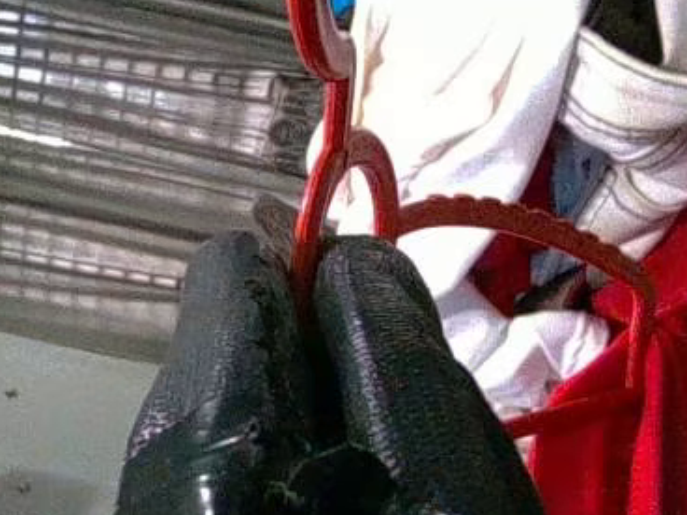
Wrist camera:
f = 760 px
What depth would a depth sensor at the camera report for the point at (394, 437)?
6.4 cm.

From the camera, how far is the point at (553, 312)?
38.2 cm.

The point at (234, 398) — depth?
6.2 cm.

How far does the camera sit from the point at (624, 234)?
36.3 cm.

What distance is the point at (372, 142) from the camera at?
9.9 cm.

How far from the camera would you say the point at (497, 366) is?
37.3 cm.

